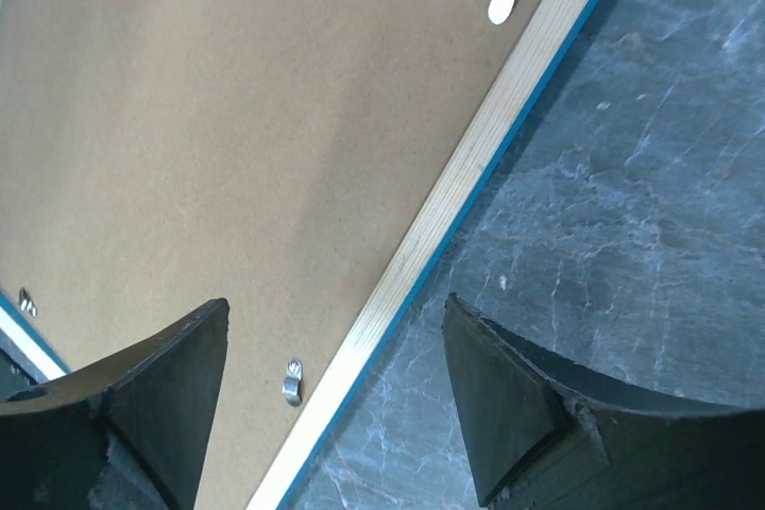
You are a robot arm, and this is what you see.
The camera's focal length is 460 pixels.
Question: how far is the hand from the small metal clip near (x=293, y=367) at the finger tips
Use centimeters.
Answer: 8.5 centimetres.

